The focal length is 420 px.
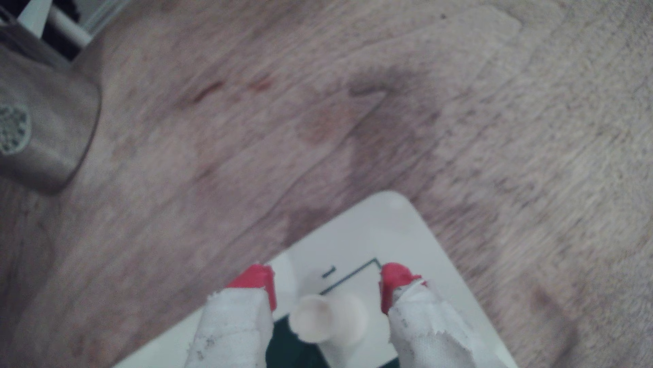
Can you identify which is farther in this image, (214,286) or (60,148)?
(60,148)

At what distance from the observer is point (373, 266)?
0.546 ft

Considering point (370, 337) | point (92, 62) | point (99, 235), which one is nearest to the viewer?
point (370, 337)

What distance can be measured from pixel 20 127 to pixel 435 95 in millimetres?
258

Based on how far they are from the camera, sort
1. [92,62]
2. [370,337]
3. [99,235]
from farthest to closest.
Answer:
[92,62] → [99,235] → [370,337]

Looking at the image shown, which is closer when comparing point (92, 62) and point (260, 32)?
point (260, 32)

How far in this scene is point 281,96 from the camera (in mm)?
209

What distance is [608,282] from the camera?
0.134 m

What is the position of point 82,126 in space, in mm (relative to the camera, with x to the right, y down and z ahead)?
(-190, -49, 246)

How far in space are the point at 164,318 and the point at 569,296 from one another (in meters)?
0.189

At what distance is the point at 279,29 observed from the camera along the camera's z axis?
0.226 metres

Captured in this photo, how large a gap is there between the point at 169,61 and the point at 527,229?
0.238 meters

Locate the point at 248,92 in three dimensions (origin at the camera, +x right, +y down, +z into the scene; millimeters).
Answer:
(-51, -54, 217)

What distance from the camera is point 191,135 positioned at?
22.1 cm

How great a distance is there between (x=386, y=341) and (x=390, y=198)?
59 millimetres

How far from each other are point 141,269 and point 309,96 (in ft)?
0.425

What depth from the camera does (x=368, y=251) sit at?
17.0 centimetres

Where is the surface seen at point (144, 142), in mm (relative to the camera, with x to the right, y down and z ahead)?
(-122, -31, 232)

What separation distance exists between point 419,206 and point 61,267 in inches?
9.57

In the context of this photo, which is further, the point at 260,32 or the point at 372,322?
the point at 260,32

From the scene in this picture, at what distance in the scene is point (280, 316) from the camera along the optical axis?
0.560ft

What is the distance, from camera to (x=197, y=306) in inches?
7.28

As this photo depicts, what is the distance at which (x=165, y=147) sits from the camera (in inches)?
8.84
